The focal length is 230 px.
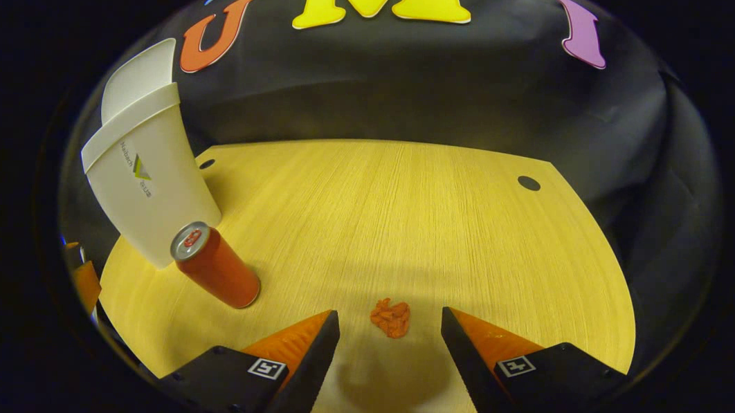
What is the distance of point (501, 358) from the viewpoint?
0.064 metres

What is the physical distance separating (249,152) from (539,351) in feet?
2.337

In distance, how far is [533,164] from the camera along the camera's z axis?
1.447ft

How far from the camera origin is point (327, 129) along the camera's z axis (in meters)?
0.530

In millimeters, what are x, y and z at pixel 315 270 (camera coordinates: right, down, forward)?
(-67, 89, 263)

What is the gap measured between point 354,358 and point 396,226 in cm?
20.6

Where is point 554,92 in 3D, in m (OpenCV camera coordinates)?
(0.396, -0.302, 0.290)

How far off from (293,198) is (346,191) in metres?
0.097

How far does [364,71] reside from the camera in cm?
38.0

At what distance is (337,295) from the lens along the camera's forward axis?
233mm

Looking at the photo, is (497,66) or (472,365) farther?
(497,66)

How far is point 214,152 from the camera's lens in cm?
62.4

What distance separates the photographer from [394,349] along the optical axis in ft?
0.579

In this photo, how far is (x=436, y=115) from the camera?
44.0cm

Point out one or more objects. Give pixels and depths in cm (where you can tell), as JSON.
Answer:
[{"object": "can", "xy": [216, 268], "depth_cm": 17.0}, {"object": "small orange crumpled paper", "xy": [390, 317], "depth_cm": 19.5}, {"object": "bin", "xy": [147, 189]}, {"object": "wooden desk", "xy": [390, 218], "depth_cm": 32.7}]

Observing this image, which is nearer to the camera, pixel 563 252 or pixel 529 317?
pixel 529 317

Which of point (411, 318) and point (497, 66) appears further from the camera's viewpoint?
point (497, 66)

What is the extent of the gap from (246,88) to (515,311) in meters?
0.726
